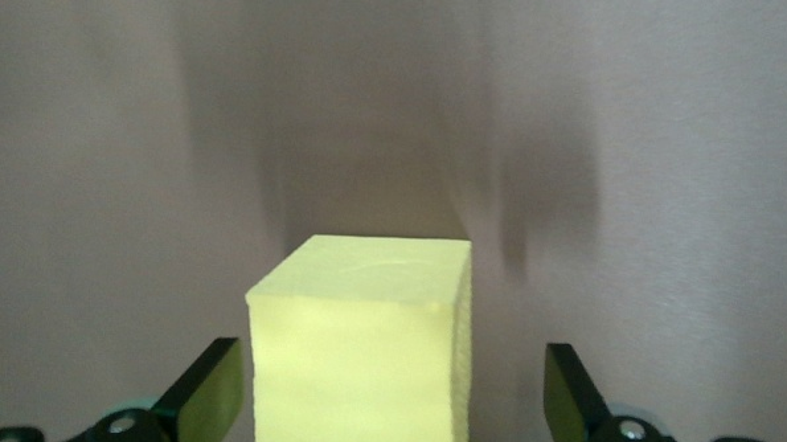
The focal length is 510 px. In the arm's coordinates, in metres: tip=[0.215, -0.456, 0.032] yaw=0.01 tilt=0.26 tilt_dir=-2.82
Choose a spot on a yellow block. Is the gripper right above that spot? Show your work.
Yellow block: pixel (360, 320)
Where the gripper would land: (395, 368)
Gap right in the image ≈ -0.003 m
Gap up in the image ≈ 0.025 m
Image right, in the arm's axes = (cos(yaw), sin(yaw)) = (cos(0.01), sin(0.01)) = (1.000, 0.010)
Image up, in the arm's axes = (-sin(yaw), cos(yaw)) = (-0.010, 1.000)
Move = gap right × image right + gap up × image up = -0.003 × (1.000, 0.010) + 0.025 × (-0.010, 1.000) = (-0.003, 0.025) m
Goal = tip + move = (0.215, -0.456) + (-0.003, 0.025) = (0.212, -0.431) m
Distance to move = √((-0.003)² + 0.025²) = 0.025 m
Lined up (within 0.02 m)? 0.025 ≥ 0.02, so no
